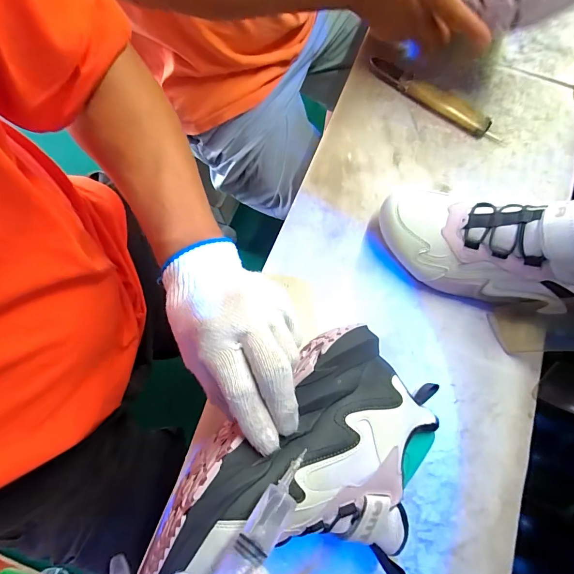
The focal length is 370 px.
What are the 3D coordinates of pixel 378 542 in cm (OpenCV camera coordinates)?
(7.1, 19.8, 28.5)

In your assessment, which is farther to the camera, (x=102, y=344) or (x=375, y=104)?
(x=375, y=104)

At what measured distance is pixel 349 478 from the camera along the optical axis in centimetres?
27.2

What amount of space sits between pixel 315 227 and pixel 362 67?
0.23 meters

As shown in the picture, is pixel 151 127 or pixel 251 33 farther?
pixel 251 33

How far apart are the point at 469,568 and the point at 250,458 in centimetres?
22.7

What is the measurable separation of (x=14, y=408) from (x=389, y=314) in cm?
35.2

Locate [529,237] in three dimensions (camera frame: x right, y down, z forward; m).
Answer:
(0.207, -0.042, 0.316)

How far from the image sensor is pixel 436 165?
440 millimetres

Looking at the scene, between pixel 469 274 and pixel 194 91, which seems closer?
pixel 469 274

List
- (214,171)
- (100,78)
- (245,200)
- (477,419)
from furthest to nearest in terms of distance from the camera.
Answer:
(245,200), (214,171), (477,419), (100,78)

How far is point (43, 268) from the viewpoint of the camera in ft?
0.99

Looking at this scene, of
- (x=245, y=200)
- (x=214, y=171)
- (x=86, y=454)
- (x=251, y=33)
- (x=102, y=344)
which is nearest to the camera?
(x=102, y=344)

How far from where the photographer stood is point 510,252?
33.0cm

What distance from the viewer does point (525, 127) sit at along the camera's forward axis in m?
0.46

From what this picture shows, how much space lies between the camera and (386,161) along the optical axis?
440 millimetres

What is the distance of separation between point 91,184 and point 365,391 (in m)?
0.43

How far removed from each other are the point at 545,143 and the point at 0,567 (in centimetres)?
127.7

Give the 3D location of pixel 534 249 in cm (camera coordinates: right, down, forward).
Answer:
(21.2, -3.2, 31.7)

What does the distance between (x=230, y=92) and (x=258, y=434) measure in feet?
1.80

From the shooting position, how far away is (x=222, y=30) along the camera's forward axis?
520 mm

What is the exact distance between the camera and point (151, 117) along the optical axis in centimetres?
32.3

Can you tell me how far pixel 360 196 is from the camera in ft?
1.39
